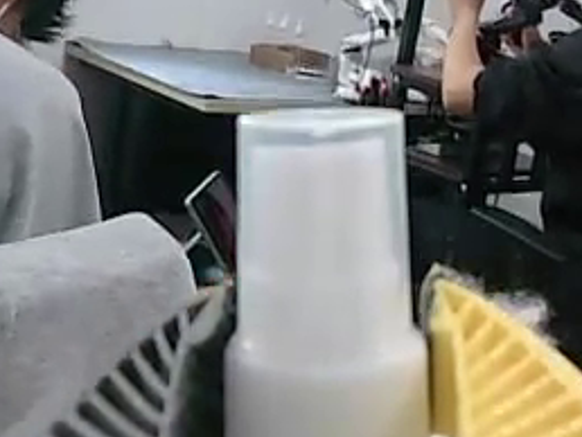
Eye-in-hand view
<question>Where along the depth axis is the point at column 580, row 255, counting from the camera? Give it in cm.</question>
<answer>168.3 centimeters</answer>
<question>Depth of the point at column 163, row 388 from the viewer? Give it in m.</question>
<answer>0.103 meters</answer>
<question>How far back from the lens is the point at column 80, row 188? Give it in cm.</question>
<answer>68.4 centimeters</answer>
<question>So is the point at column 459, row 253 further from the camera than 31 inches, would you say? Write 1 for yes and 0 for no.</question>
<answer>1</answer>
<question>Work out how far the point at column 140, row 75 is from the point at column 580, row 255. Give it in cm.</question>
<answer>97.5 centimeters</answer>
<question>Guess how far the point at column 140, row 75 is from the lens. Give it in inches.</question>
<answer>83.5 inches</answer>
